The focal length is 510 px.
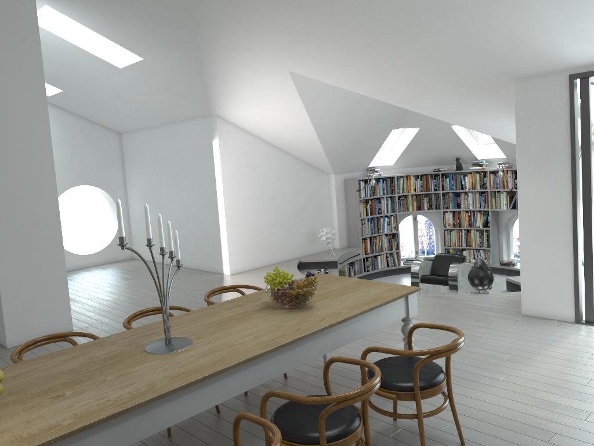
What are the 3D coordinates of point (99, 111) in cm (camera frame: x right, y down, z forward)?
(-362, -177, 943)

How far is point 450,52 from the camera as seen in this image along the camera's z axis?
5024 mm

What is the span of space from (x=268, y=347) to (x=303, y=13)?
3403 mm

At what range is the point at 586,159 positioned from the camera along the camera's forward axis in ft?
16.0

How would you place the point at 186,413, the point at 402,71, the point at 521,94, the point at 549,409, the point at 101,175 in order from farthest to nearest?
the point at 101,175 > the point at 402,71 > the point at 521,94 > the point at 549,409 > the point at 186,413

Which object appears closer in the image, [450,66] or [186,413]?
[186,413]

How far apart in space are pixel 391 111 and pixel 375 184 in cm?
167

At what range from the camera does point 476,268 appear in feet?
22.0

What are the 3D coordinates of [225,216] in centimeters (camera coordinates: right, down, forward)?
(-117, 15, 839)

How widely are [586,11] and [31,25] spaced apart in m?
5.48

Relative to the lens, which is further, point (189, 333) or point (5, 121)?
point (5, 121)

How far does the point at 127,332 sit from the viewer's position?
10.5ft

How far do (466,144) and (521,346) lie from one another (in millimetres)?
6009

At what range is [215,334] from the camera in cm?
303

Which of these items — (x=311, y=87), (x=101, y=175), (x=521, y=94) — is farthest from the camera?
(x=101, y=175)

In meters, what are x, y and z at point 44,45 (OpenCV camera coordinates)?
(-3.46, -2.22, 7.05)

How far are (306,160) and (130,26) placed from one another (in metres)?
4.36

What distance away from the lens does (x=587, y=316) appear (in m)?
5.02

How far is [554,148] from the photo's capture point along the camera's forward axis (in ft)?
16.5

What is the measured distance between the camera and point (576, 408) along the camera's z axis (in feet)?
11.3

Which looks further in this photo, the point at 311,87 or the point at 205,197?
the point at 205,197

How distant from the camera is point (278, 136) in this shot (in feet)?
28.2

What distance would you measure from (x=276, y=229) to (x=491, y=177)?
4280 mm
